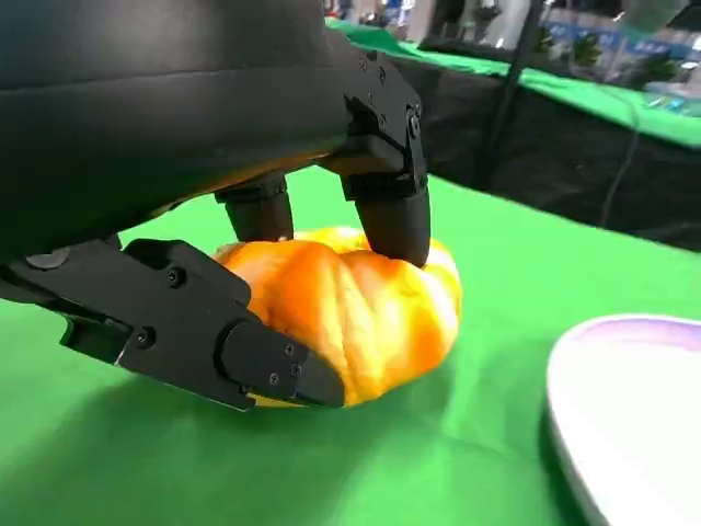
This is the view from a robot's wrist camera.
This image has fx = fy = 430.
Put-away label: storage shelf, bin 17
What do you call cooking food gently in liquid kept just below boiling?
Simmering
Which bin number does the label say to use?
The label says to use bin 17.
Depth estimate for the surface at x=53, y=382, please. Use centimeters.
About 15.4 cm
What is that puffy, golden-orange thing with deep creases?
It looks like a bread roll, possibly a toy one.
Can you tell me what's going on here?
A black robotic gripper is holding a rounded orange item over a bright green surface. A pale dish sits off to one side, and there is a dark barrier with a blurry, cluttered area behind it.
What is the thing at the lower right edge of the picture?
A pale plate or shallow dish
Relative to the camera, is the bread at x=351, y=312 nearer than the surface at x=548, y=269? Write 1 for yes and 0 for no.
1
